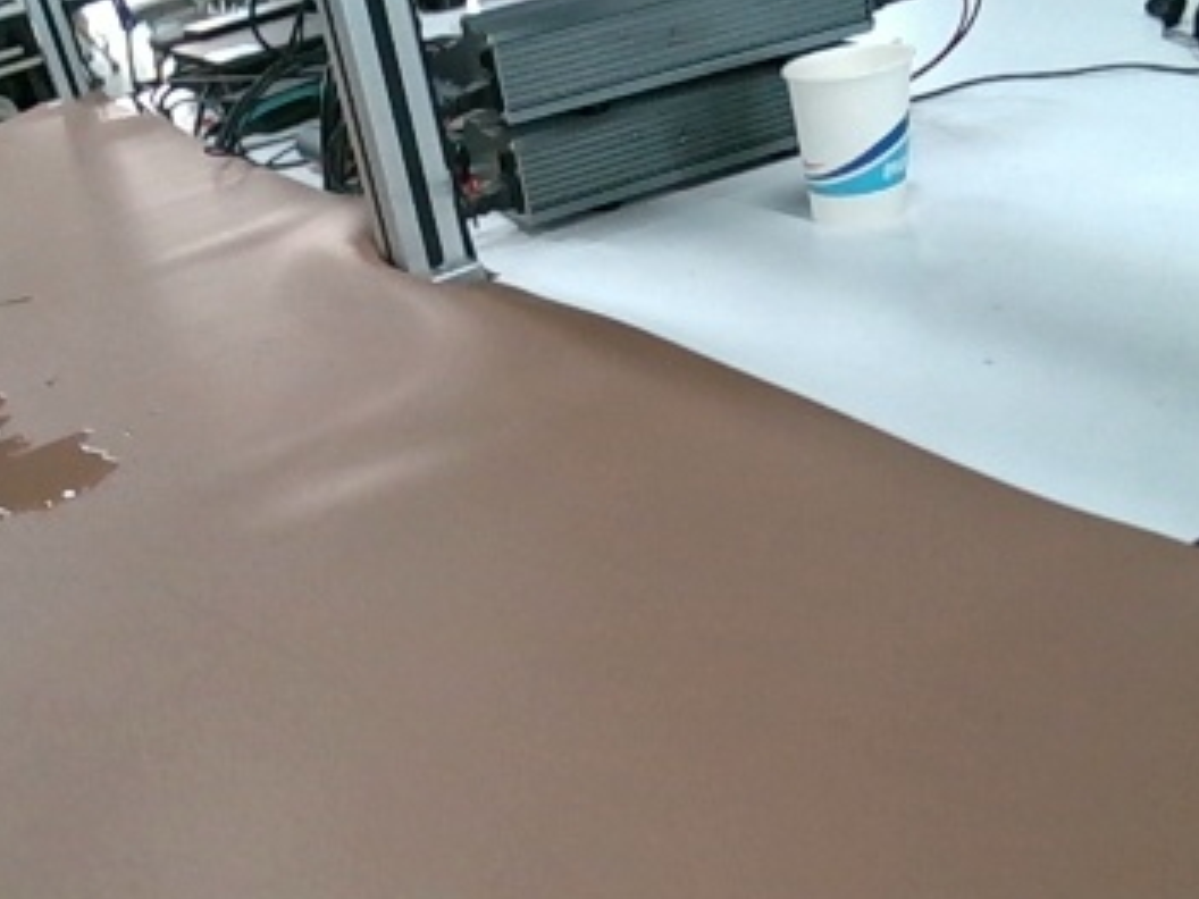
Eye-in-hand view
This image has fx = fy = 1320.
Exceeds 20 mm in width: the paper cup located at [860, 107]?
yes

Length of the paper cup located at [860, 107]?
around 100 mm

